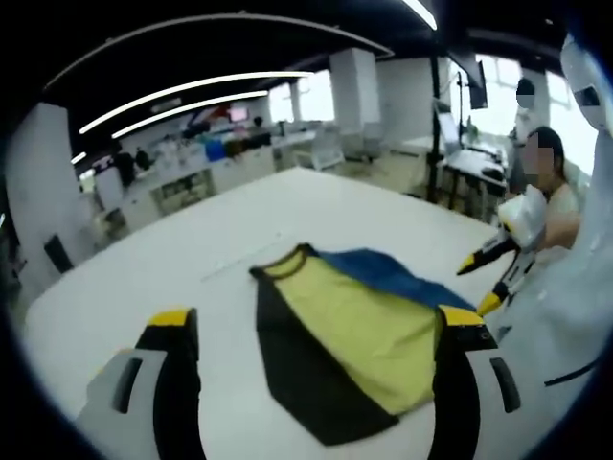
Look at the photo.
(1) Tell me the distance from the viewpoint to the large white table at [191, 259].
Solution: Close to 0.52m.
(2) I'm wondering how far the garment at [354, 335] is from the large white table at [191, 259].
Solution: Roughly 0.49m in a straight line.
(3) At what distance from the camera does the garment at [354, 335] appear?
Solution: Depth: 0.29m.
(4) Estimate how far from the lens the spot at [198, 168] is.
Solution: Around 1.94m.
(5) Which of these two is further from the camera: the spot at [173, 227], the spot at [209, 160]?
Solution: The spot at [209, 160] is farther.
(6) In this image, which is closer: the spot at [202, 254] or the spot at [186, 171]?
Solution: The spot at [202, 254] is nearer.
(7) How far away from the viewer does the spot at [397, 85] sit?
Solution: Roughly 3.77m from the viewpoint.
